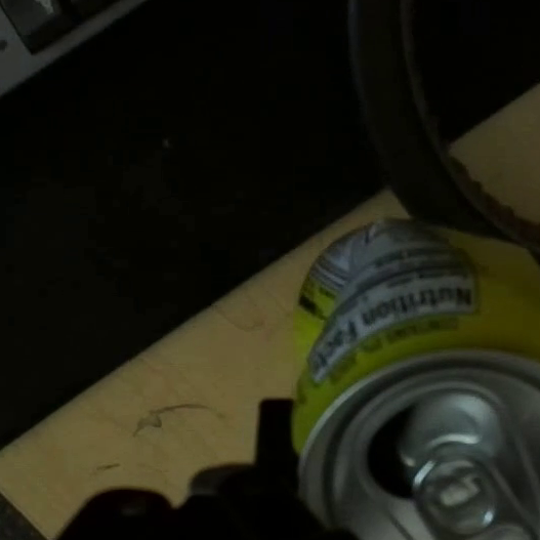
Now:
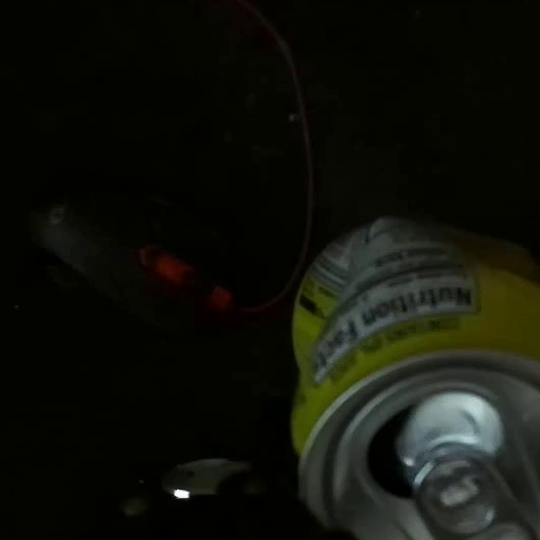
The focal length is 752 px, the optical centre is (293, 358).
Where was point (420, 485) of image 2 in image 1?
moved
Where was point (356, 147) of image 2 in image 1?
out of view
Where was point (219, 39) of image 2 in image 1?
out of view
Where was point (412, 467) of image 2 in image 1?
moved
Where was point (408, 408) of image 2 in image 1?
moved
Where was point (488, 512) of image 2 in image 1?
moved
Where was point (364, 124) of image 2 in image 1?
out of view
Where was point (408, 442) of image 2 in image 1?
moved
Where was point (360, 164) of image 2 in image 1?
out of view
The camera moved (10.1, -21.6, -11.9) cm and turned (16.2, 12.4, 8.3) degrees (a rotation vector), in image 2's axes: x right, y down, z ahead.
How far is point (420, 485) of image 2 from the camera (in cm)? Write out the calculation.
Match in image 1: it moved, so can't triangulate
Depth by eye ≈ 13.3 cm
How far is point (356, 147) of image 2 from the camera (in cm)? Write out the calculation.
Match in image 1: out of view, so can't triangulate
Depth by eye ≈ 44.6 cm
